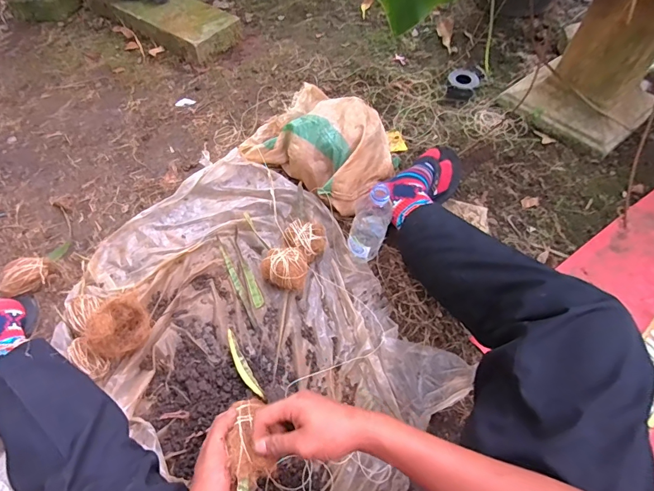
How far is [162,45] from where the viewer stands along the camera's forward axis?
129.0 cm

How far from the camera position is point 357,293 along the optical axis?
0.831 metres

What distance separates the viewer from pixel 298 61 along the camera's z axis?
1.312 metres

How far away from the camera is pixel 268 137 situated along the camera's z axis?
1.010 meters

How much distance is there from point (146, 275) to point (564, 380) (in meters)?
0.733

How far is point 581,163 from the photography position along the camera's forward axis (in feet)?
3.562

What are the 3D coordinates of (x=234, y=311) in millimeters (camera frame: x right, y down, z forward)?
(-188, 134, 787)

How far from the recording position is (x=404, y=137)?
1102 mm

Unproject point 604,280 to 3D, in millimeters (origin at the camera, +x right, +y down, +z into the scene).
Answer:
(570, 73, 884)

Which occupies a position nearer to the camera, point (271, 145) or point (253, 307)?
point (253, 307)

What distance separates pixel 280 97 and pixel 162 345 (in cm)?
80.0

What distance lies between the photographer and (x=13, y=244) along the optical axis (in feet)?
2.741

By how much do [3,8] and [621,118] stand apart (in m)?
2.110

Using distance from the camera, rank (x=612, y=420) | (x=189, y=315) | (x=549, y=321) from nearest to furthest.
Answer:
(x=612, y=420) → (x=549, y=321) → (x=189, y=315)

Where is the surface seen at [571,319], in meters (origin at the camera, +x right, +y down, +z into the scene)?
(0.280, 0.086, 0.488)

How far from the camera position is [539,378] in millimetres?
468

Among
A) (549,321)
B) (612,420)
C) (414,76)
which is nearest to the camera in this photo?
(612,420)

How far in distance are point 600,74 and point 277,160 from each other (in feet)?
2.731

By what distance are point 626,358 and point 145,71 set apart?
1.374 meters

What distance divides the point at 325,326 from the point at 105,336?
39.7 cm

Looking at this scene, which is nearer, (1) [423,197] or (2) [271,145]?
(1) [423,197]

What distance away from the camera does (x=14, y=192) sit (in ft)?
3.009

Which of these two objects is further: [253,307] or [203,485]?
[253,307]
